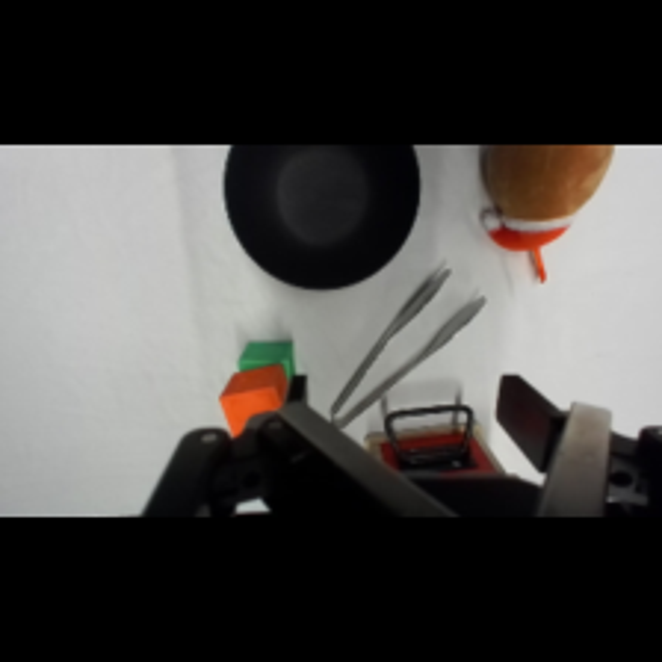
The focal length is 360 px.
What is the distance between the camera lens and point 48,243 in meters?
0.383

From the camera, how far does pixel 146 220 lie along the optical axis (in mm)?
377

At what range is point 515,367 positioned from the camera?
435mm

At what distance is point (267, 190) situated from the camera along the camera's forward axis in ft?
1.182

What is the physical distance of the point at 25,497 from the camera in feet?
1.627

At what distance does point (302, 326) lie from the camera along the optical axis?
41.6cm

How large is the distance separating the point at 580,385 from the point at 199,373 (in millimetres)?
471

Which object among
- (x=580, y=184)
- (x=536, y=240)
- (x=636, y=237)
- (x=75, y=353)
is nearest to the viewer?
(x=580, y=184)

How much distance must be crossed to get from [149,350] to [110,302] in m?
0.067

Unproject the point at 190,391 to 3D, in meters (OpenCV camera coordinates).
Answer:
(-0.176, 0.070, 0.444)

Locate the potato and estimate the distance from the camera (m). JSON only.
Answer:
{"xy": [545, 181], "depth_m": 0.301}

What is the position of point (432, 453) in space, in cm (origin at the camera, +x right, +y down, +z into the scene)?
(12.0, 14.1, 42.5)

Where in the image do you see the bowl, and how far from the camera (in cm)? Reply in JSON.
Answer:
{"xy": [323, 211], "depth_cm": 37.4}

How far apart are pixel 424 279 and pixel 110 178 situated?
343 millimetres

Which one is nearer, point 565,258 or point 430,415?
point 565,258

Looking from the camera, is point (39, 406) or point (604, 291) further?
point (39, 406)

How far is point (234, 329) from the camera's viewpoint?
0.417m

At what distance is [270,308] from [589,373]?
0.395m

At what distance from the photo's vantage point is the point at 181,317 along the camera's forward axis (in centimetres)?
41.2
